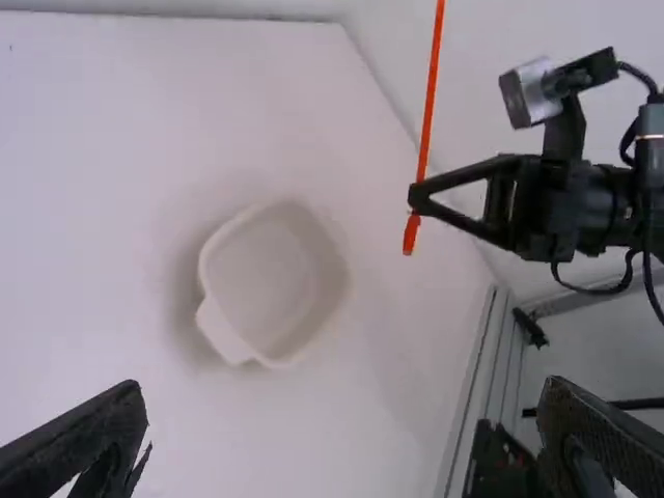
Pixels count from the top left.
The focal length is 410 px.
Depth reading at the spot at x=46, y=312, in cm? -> 28 centimetres
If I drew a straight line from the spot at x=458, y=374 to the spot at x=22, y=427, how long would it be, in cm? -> 58 centimetres
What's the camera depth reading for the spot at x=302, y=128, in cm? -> 61 centimetres
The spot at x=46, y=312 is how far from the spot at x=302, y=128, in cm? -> 43 centimetres
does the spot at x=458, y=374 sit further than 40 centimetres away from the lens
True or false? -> true
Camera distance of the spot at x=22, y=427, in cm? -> 25 centimetres
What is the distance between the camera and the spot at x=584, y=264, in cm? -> 86 centimetres
